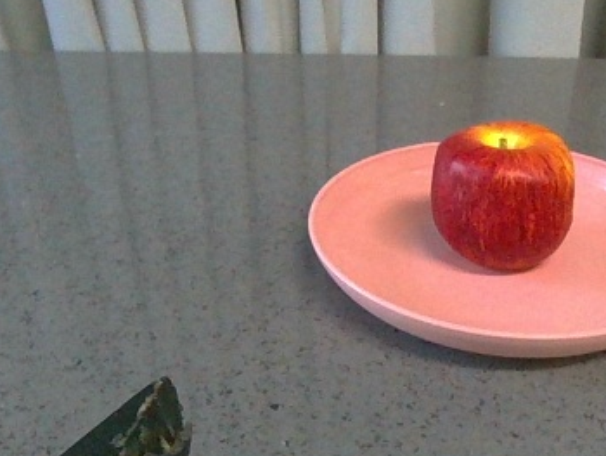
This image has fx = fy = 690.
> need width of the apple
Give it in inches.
Roughly 2.6in.
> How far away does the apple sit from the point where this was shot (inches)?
The camera is 12.1in from the apple.
